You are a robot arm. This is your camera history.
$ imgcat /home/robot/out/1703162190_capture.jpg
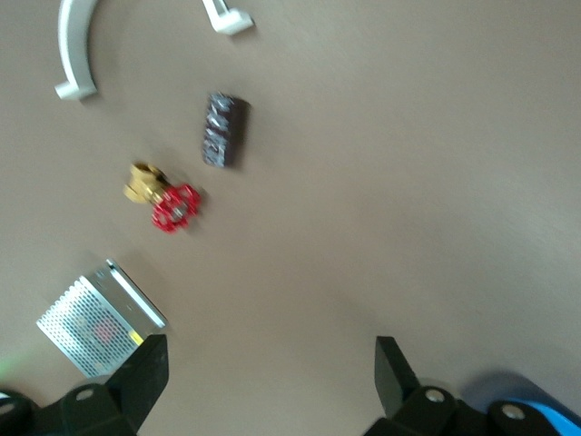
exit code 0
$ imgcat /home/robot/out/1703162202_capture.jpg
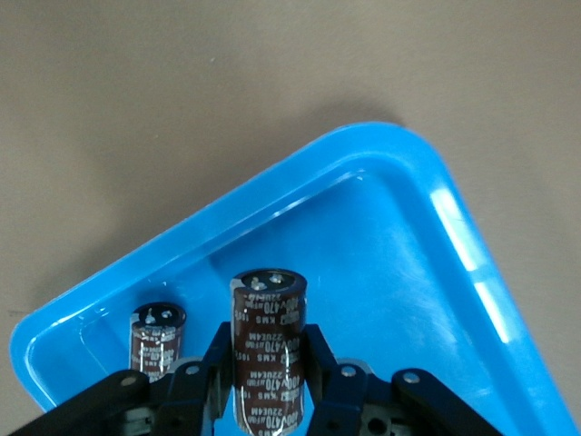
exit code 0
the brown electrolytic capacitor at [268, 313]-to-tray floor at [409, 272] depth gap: 63 millimetres
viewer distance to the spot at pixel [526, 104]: 161 millimetres
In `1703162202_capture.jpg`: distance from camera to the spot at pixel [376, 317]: 199 millimetres
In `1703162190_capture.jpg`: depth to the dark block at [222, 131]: 304 millimetres
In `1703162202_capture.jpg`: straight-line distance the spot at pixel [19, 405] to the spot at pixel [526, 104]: 373 millimetres
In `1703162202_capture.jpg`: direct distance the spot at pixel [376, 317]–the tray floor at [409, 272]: 32 millimetres
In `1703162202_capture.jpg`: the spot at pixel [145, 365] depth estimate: 191 millimetres
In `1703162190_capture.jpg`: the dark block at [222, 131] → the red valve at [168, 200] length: 80 millimetres
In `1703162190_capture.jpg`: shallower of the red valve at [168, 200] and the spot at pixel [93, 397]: the spot at pixel [93, 397]
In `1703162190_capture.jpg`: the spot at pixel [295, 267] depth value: 357 millimetres
